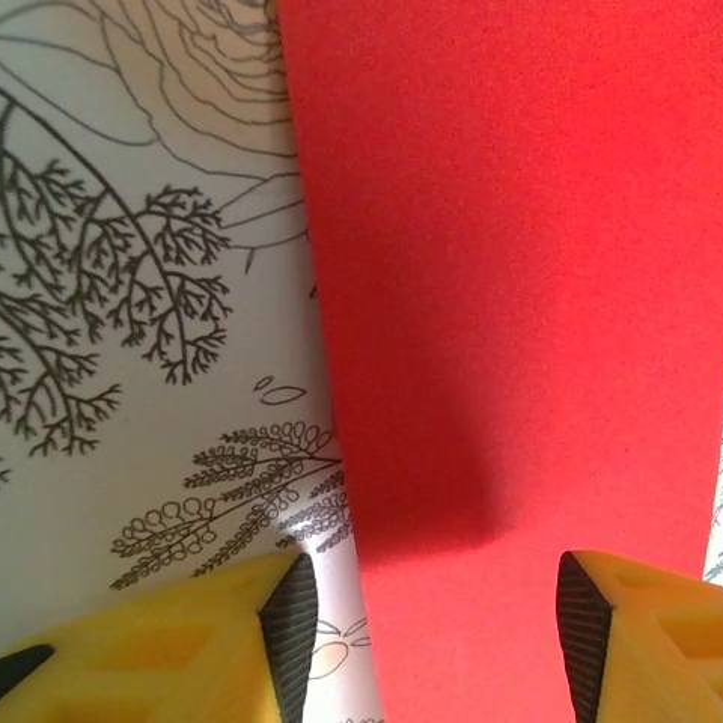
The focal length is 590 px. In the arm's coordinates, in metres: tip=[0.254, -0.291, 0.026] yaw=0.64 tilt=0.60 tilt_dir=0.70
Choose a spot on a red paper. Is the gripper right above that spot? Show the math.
Red paper: pixel (527, 302)
Going straight down, the gripper lands at: (404, 544)
Error right in the picture ≈ 0.024 m
Error up in the picture ≈ 0.039 m
Picture right, in the arm's axes = (cos(yaw), sin(yaw)) = (cos(0.64), sin(0.64)) = (0.802, 0.597)
Picture up, in the arm's axes = (-sin(yaw), cos(yaw)) = (-0.597, 0.802)
Move = error right · picture right + error up · picture up = 0.024 · (0.802, 0.597) + 0.039 · (-0.597, 0.802) = (-0.004, 0.046) m
Target = tip + move = (0.254, -0.291) + (-0.004, 0.046) = (0.250, -0.245) m
Distance to move = √((-0.004)² + 0.046²) = 0.046 m
Lined up (within 0.02 m)? 0.046 ≥ 0.02, so no
